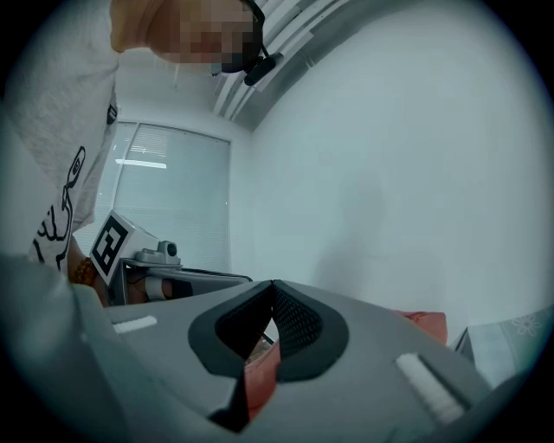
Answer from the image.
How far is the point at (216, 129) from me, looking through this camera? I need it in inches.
56.6 inches.
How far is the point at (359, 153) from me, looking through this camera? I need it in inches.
23.7 inches.
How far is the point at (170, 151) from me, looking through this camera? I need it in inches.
43.1 inches.
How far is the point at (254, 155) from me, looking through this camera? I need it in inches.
62.3 inches.
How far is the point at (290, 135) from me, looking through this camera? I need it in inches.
42.0 inches.
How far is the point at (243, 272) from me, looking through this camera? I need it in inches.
55.1 inches.
